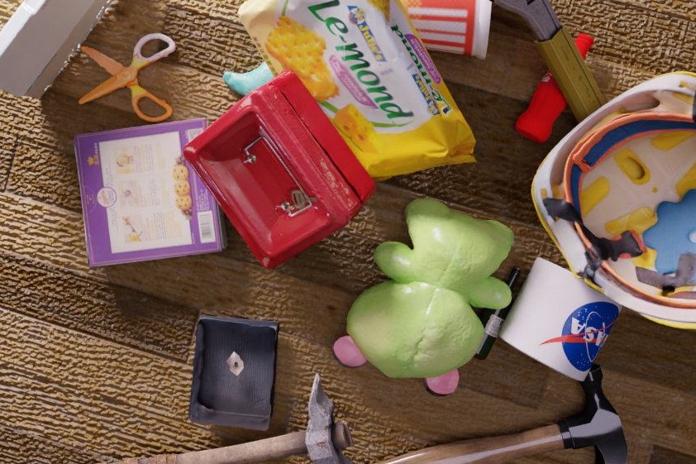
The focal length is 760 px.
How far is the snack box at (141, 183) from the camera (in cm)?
81.8
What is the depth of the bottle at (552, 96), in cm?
79.0
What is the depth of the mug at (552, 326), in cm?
76.9
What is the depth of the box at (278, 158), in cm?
75.3
